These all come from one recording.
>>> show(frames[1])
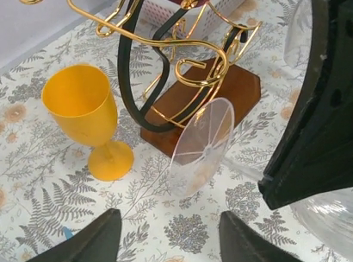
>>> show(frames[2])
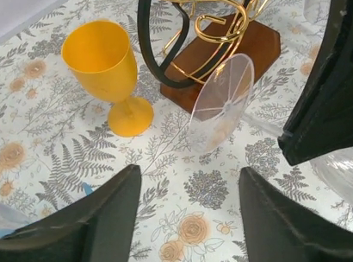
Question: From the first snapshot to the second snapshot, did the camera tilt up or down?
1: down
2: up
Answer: 1

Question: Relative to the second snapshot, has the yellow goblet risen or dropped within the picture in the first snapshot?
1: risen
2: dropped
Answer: 2

